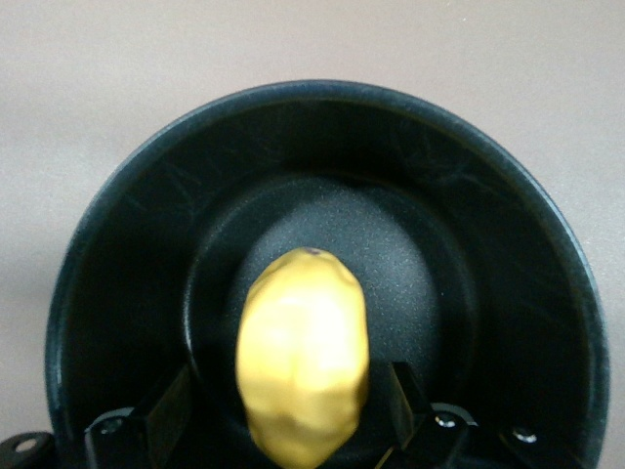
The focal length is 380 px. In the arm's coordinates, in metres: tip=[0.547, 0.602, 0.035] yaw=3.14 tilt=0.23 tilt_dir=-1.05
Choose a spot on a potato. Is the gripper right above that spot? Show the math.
Potato: at (304, 356)
Where the gripper would land: (290, 373)
Error right in the image: about 0.009 m
Error up in the image: about 0.012 m
Image right, in the arm's axes = (cos(yaw), sin(yaw)) = (cos(3.14), sin(3.14)) = (-1.000, 0.002)
Image up, in the arm's axes = (-sin(yaw), cos(yaw)) = (-0.002, -1.000)
Move = error right * image right + error up * image up = 0.009 * (-1.000, 0.002) + 0.012 * (-0.002, -1.000) = (-0.009, -0.012) m
Goal = tip + move = (0.547, 0.602) + (-0.009, -0.012) = (0.538, 0.590) m
Length of the move = sqrt((-0.009)^2 + (-0.012)^2) = 0.015 m
Lined up (within 0.02 m)? 0.015 < 0.02, so yes
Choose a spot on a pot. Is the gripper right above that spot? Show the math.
Pot: at (488, 244)
Where the gripper would land: (290, 373)
Error right in the image: about 0.085 m
Error up in the image: about 0.054 m
Image right, in the arm's axes = (cos(yaw), sin(yaw)) = (cos(3.14), sin(3.14)) = (-1.000, 0.002)
Image up, in the arm's axes = (-sin(yaw), cos(yaw)) = (-0.002, -1.000)
Move = error right * image right + error up * image up = 0.085 * (-1.000, 0.002) + 0.054 * (-0.002, -1.000) = (-0.085, -0.054) m
Goal = tip + move = (0.547, 0.602) + (-0.085, -0.054) = (0.462, 0.548) m
Length of the move = sqrt((-0.085)^2 + (-0.054)^2) = 0.101 m
Lined up (within 0.02 m)? 0.101 >= 0.02, so no
